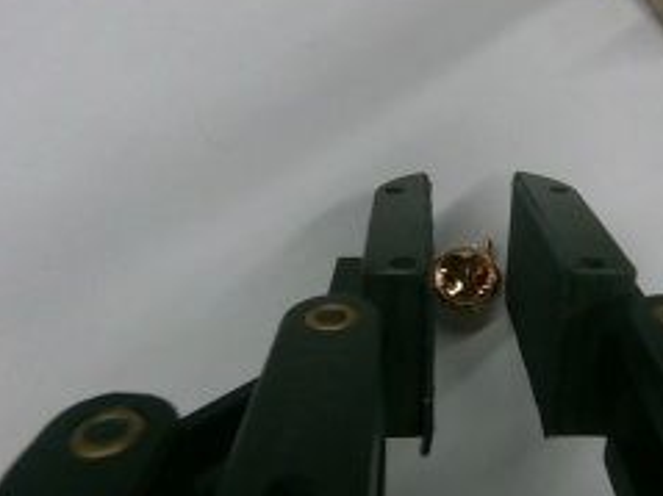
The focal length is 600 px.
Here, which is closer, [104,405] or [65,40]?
[104,405]

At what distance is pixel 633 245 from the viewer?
0.105 metres

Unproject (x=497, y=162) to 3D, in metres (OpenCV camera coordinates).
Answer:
(0.032, -0.017, 0.113)

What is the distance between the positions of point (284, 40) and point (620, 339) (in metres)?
0.087

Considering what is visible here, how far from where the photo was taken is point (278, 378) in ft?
0.217

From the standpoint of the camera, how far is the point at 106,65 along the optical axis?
0.130 meters

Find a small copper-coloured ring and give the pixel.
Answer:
(467,278)

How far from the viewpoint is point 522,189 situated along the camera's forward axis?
9.3 cm

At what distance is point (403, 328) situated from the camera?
0.080 meters

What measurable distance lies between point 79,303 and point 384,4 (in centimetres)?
8.3

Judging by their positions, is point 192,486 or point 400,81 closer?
point 192,486

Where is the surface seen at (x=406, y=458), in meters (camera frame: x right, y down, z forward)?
(0.014, 0.038, 0.107)

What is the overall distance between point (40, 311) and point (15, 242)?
0.048 feet

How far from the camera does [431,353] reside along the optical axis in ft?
0.282

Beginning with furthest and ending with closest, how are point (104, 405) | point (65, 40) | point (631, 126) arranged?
point (65, 40), point (631, 126), point (104, 405)

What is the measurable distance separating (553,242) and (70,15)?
10.9 cm

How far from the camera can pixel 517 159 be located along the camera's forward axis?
4.41 inches

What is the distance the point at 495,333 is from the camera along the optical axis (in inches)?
4.23
